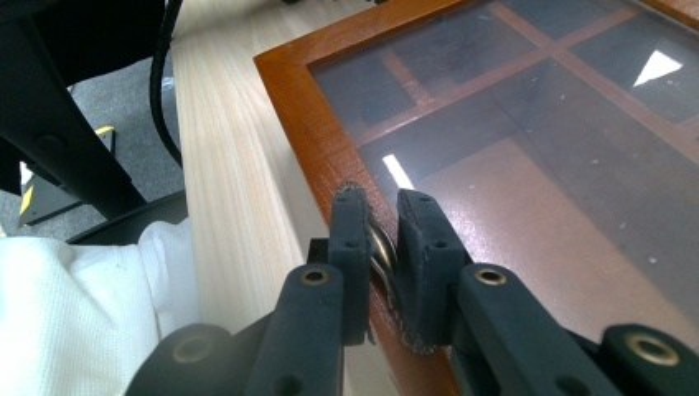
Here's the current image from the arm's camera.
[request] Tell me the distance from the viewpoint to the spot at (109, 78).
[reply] Maybe 161.8 centimeters.
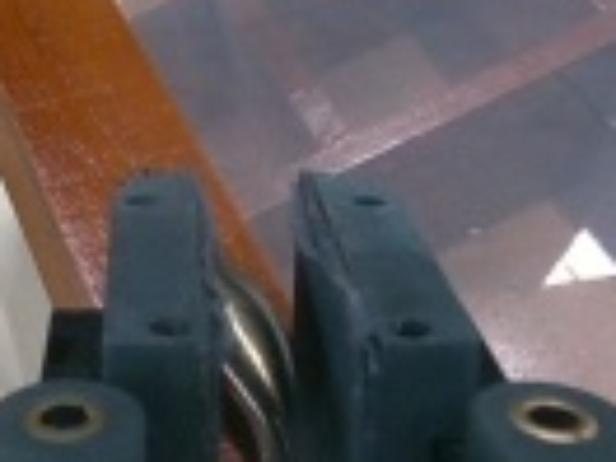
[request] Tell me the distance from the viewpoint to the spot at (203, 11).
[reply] Maybe 19.6 centimeters.
